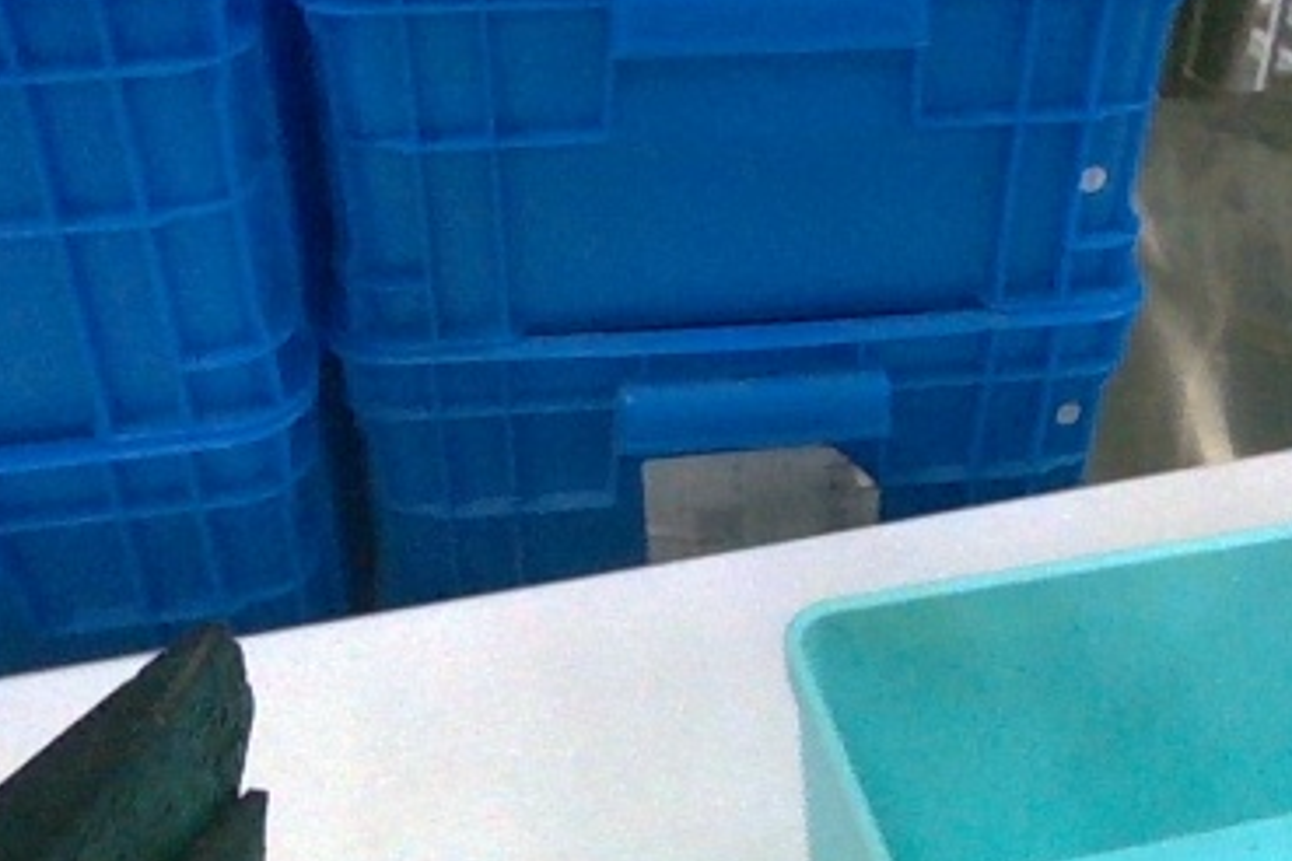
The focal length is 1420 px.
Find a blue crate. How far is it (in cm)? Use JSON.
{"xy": [702, 113], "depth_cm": 49.3}
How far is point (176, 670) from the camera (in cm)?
9.3
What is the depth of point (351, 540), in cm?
60.1
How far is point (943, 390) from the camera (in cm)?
56.6
